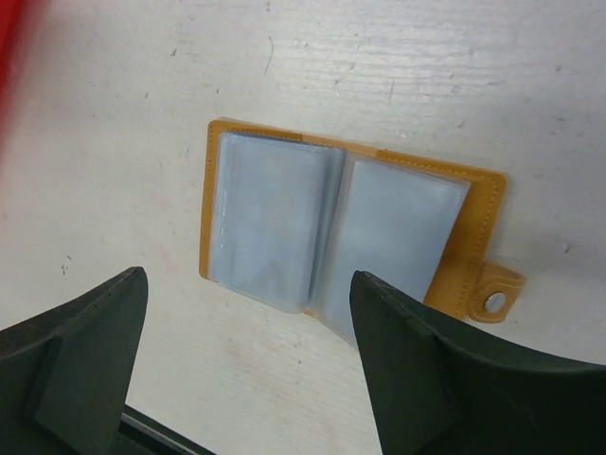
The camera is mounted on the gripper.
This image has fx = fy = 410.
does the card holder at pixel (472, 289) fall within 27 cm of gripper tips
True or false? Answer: true
